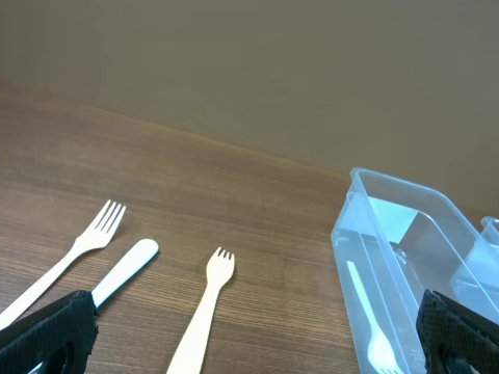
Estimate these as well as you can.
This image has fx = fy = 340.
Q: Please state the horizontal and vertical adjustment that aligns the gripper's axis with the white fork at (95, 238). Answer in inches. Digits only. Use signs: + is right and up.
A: [-6.3, -4.6]
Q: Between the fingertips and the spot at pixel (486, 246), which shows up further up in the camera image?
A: the spot at pixel (486, 246)
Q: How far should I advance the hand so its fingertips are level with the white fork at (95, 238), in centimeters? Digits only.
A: 20.3
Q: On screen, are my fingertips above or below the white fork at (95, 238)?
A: below
